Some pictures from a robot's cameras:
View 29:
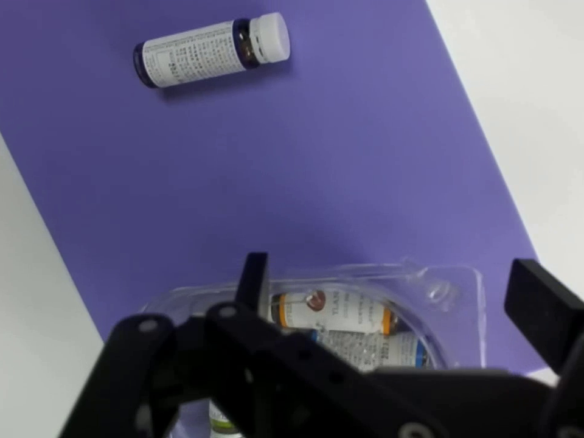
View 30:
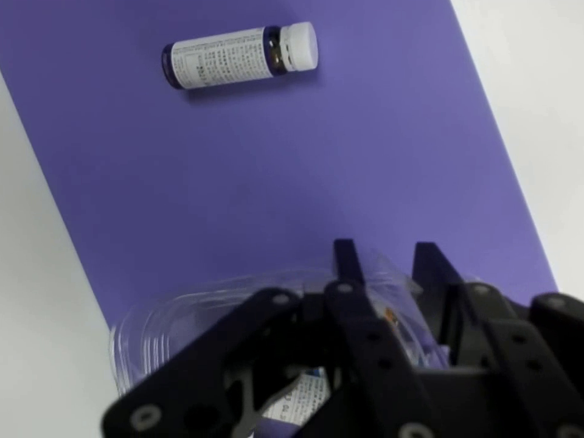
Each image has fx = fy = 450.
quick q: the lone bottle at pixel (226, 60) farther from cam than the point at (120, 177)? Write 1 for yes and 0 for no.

0

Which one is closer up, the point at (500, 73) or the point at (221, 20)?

point at (500, 73)

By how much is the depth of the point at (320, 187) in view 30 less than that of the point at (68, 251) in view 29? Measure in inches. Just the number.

2.0

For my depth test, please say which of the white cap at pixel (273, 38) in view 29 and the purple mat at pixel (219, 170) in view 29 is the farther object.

purple mat

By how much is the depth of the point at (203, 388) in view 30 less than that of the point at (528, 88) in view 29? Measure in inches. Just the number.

4.7

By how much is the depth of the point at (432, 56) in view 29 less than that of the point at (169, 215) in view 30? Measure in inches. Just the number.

2.3

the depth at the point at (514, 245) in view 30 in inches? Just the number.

8.7

